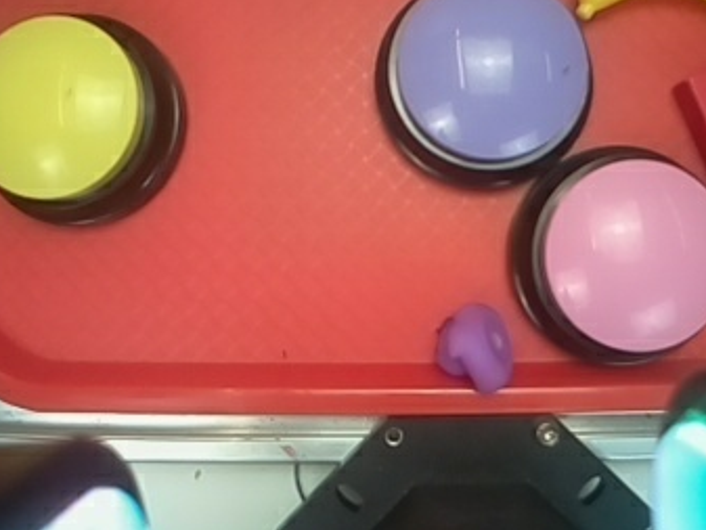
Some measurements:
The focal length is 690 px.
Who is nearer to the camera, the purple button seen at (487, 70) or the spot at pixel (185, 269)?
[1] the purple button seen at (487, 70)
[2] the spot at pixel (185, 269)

[1]

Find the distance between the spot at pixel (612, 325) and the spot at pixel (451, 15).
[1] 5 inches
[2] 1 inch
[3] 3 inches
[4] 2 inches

[1]

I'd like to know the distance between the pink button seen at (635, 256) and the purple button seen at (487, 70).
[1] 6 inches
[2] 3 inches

[2]

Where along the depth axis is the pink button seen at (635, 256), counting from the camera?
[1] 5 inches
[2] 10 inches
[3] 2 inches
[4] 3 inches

[2]

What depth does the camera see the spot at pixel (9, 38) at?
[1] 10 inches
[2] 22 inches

[1]

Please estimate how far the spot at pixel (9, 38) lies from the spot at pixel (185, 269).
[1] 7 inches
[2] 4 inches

[2]

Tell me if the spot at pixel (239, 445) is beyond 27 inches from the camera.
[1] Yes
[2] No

[2]

